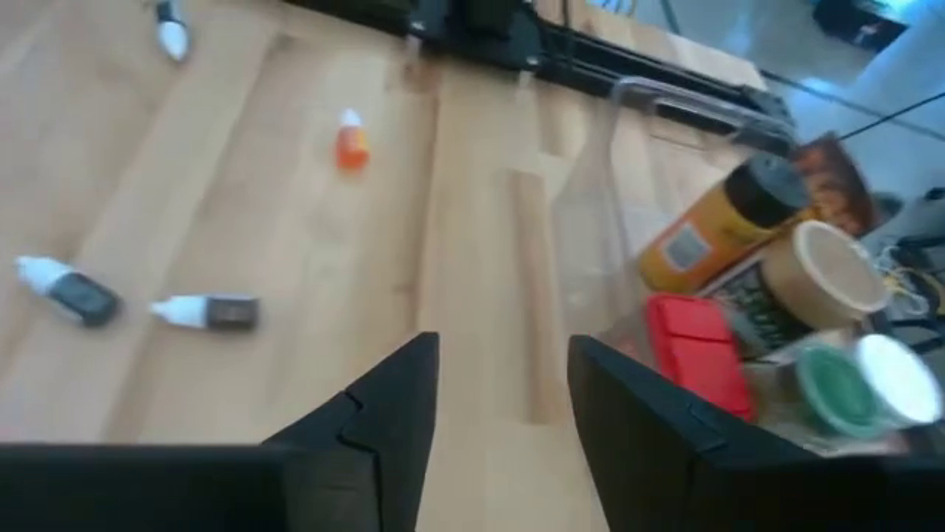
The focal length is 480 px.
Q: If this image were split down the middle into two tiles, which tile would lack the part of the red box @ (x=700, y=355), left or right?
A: Left
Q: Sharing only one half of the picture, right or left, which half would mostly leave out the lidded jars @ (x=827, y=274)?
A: Left
